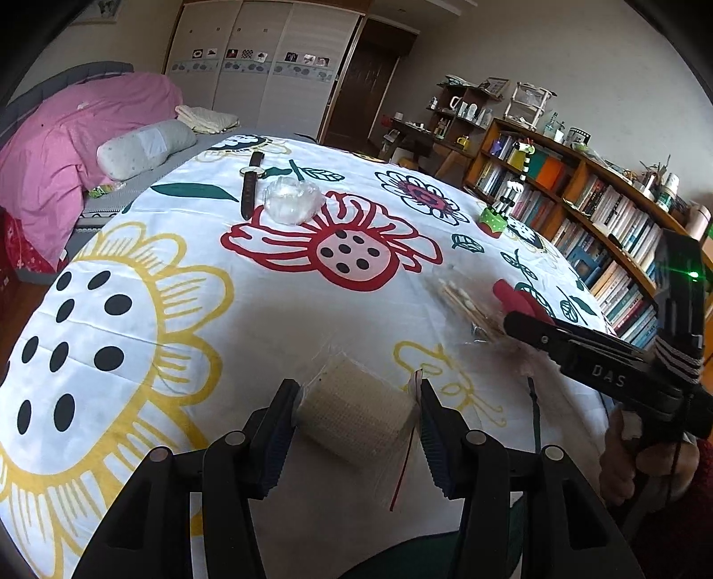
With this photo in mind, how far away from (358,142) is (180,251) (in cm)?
449.4

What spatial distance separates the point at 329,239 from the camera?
22.7 cm

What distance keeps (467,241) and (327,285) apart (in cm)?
21.9

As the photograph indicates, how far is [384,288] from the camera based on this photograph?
206 mm

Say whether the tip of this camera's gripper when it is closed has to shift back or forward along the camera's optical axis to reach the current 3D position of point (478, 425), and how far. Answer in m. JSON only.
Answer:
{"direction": "forward", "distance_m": 0.019}

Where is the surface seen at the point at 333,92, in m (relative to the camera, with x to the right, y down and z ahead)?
(-0.300, -2.719, 2.555)

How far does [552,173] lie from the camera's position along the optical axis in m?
1.024

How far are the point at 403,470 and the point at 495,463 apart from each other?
6.8 cm

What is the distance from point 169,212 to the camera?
19.1 centimetres

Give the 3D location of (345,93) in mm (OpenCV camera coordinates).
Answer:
(-233, -3859, 3662)

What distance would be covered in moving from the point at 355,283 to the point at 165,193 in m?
0.220

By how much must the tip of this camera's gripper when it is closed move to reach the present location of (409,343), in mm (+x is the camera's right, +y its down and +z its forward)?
(34, -16, 47)

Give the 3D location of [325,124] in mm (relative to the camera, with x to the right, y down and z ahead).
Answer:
(-414, -2386, 2849)

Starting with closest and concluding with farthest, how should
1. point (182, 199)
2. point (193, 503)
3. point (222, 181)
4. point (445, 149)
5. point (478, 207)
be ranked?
point (193, 503), point (182, 199), point (222, 181), point (478, 207), point (445, 149)

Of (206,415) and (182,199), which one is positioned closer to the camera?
(206,415)

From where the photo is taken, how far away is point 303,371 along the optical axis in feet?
0.460

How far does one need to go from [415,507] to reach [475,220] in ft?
1.371

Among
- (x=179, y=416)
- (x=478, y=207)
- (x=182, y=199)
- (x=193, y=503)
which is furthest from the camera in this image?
(x=478, y=207)

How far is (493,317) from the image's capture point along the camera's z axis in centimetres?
19.7

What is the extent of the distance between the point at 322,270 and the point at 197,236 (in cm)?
10.4

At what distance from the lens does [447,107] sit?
6.149 feet

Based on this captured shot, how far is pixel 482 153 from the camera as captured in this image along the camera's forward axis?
144.8 centimetres

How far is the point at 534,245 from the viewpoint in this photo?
0.462 metres

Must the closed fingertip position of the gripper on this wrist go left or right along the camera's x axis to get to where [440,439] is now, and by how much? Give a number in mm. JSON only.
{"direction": "right", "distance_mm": 26}

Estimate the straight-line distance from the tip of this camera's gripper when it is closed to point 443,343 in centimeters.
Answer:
8.4

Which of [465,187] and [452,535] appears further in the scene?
[465,187]

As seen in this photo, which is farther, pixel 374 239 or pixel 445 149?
pixel 445 149
